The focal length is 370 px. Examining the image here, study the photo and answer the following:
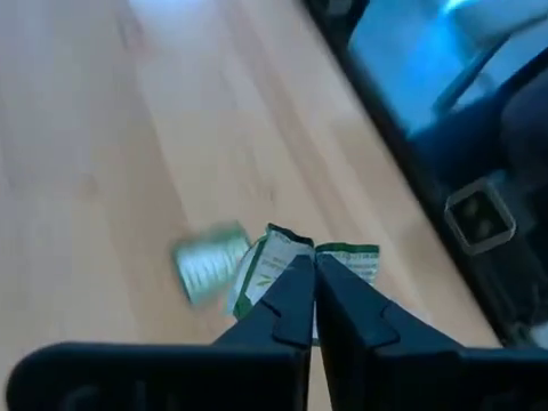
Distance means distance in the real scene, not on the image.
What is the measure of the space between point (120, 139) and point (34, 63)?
8.7 cm

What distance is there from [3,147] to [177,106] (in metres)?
0.116

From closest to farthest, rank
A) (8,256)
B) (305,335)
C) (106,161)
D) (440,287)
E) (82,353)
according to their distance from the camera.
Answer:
(82,353) → (305,335) → (8,256) → (106,161) → (440,287)

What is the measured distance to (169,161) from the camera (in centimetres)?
25.9

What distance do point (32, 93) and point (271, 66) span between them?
0.186 m

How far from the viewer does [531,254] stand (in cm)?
26.2

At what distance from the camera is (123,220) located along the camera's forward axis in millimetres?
232

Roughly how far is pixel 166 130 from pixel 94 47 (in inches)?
3.66

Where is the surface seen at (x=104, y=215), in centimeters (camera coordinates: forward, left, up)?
(23.1, 10.6, -0.6)

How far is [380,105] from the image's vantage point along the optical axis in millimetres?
341

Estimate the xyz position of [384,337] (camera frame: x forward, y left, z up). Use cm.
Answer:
(6.0, -1.8, -2.2)

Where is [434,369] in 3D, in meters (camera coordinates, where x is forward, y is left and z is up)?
(0.041, -0.018, -0.018)

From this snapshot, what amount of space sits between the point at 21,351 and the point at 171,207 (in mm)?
112

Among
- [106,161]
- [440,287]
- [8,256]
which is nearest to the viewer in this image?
[8,256]

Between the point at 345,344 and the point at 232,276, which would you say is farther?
the point at 232,276

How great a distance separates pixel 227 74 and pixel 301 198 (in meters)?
0.125

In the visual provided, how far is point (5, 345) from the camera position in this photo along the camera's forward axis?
0.613ft

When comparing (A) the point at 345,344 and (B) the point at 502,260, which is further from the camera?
(B) the point at 502,260

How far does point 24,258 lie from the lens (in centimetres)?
20.7

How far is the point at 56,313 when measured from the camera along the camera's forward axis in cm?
19.9

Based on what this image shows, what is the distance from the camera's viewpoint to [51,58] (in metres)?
0.271

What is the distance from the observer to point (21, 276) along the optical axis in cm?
20.3

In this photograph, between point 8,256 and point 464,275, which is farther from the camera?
point 464,275
